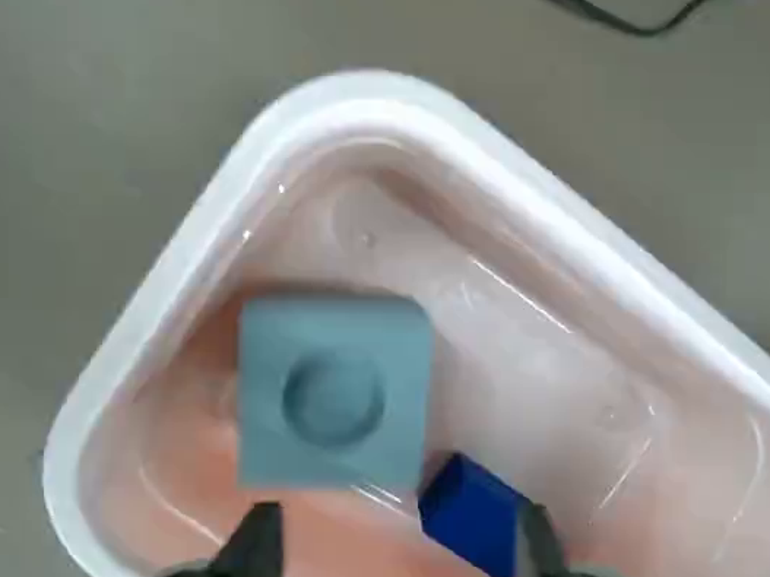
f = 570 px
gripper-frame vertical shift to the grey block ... 2 millimeters up.
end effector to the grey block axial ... 157 millimeters.
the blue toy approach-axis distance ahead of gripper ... 195 millimeters.
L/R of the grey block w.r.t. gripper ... Left.
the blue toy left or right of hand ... Right.
